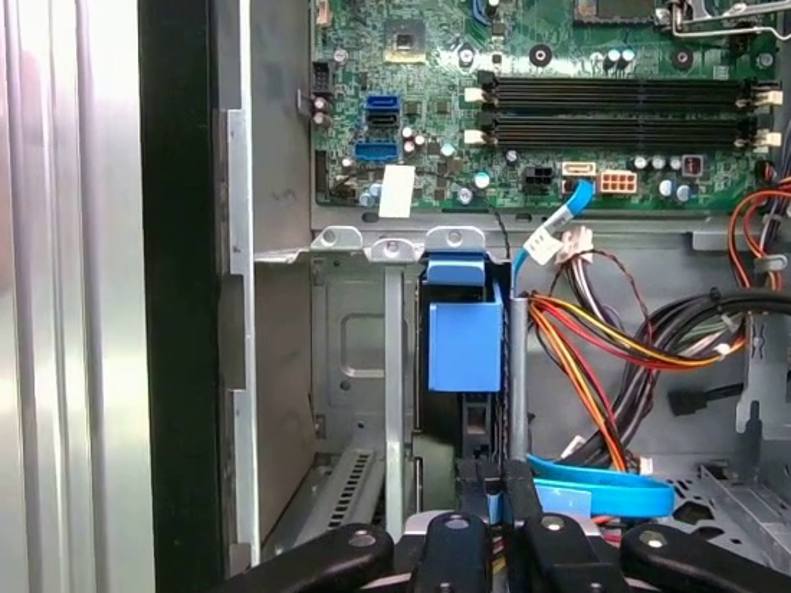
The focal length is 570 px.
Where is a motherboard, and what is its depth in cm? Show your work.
Position in the image: (496, 55)
Edge pixels: (312, 61), (774, 61)
Size in pixels = 774 - 312 = 462 px
Real size ~ 24.1 cm
Distance = focal length * real size / size in pixels = 570 * 24.1 / 462 = 29.7 cm
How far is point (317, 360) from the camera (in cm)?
32.2
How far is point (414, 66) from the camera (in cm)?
29.8
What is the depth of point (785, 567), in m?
0.234
